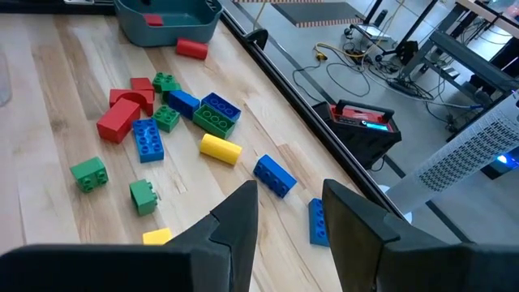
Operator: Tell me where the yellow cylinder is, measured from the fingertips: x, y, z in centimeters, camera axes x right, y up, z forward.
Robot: [-7.6, 1.6, 28.8]
